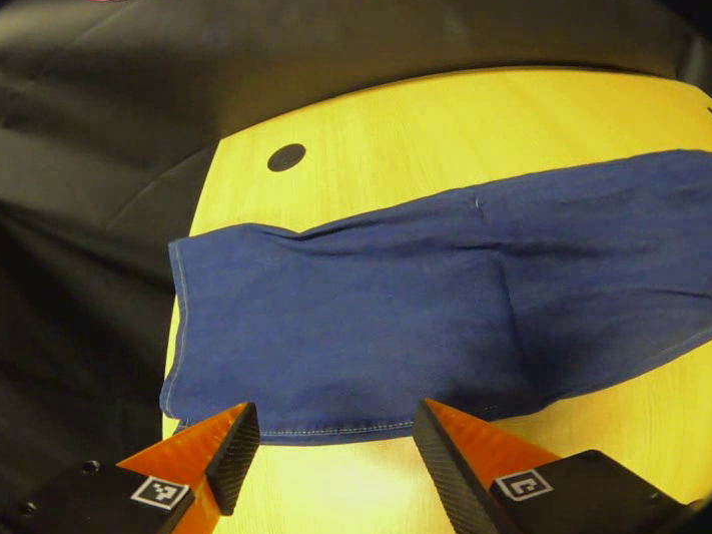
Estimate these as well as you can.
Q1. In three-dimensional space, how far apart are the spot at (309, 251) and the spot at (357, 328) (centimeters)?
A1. roughly 8.1 cm

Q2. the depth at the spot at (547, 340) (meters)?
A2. roughly 0.170 m

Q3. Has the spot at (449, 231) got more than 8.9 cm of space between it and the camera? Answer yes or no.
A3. yes

